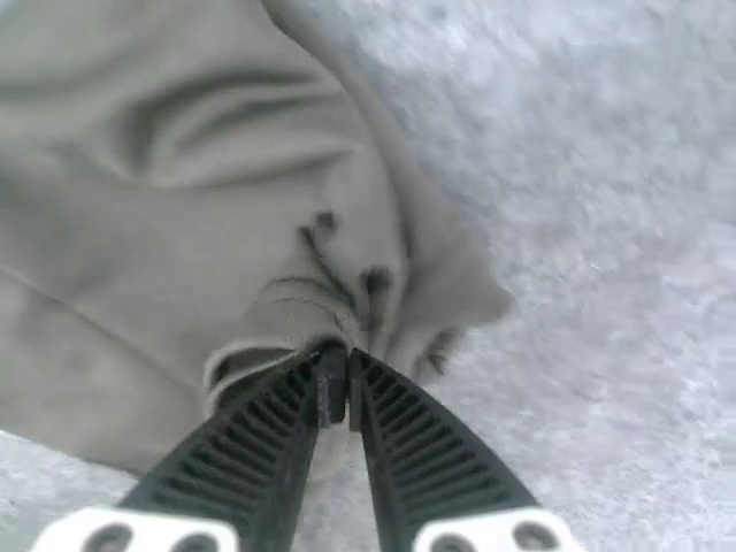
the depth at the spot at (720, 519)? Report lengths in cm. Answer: Around 22.0 centimeters.
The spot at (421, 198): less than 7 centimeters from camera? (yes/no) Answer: no
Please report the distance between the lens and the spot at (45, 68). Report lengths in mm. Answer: Roughly 141 millimeters from the viewpoint.
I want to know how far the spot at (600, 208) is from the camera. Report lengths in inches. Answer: 6.6 inches.
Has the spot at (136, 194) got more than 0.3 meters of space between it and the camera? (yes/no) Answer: no
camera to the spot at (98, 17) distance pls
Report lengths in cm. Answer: 13.6 centimeters from the camera.
